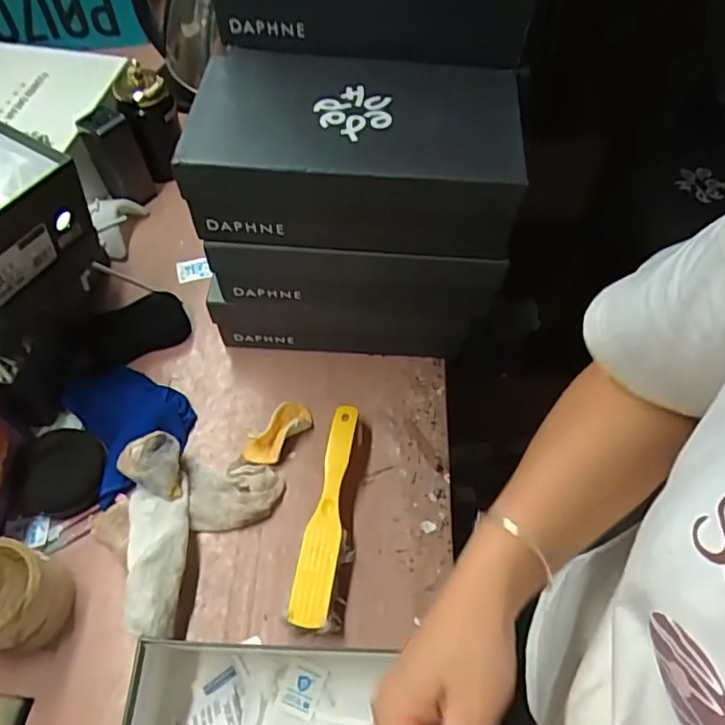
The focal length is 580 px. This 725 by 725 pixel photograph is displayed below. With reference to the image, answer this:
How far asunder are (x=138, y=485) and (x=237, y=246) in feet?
0.881

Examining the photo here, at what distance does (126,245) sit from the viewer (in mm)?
794

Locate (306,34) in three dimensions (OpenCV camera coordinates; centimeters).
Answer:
(-5.2, -30.1, 53.4)

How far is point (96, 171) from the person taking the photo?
0.794 metres

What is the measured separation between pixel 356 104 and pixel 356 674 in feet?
1.736

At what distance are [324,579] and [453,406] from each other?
1.922 ft

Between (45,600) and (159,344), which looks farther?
(159,344)

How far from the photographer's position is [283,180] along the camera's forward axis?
1.579 ft

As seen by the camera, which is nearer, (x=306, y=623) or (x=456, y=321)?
(x=306, y=623)

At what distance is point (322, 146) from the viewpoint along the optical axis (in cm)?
51.0

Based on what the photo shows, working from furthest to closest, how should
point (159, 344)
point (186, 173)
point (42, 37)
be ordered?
1. point (42, 37)
2. point (159, 344)
3. point (186, 173)

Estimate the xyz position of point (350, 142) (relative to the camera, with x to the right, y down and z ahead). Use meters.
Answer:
(-0.010, -0.193, 0.511)

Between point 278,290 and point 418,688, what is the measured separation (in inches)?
16.59

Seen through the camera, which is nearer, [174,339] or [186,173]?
[186,173]

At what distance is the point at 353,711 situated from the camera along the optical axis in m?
0.513

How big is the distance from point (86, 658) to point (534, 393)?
0.823 m

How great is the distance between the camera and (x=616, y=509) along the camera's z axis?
365mm

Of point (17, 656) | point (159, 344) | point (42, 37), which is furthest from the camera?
point (42, 37)

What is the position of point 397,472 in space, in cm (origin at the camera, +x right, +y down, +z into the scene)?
(3.8, 12.1, 64.1)

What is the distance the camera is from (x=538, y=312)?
143.0 centimetres

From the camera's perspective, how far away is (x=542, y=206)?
1.166 meters

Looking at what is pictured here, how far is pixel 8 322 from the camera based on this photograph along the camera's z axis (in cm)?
59.1

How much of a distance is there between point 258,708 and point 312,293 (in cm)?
39.4
